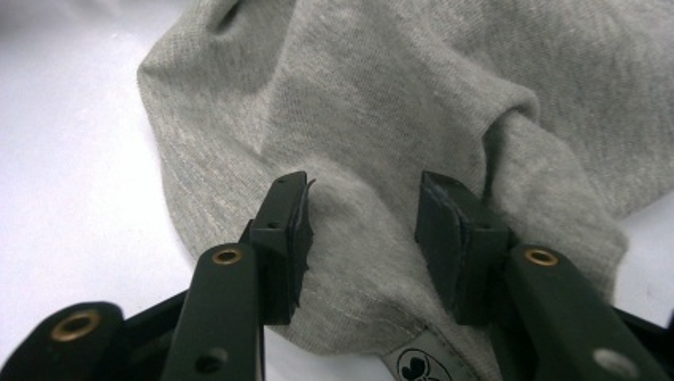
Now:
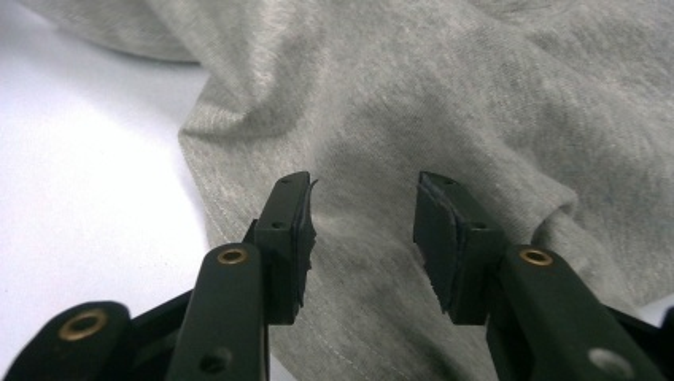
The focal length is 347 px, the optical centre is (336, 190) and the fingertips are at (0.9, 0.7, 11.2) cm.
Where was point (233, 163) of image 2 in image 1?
[195, 109]
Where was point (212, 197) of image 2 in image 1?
[168, 140]
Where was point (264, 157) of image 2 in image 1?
[229, 109]
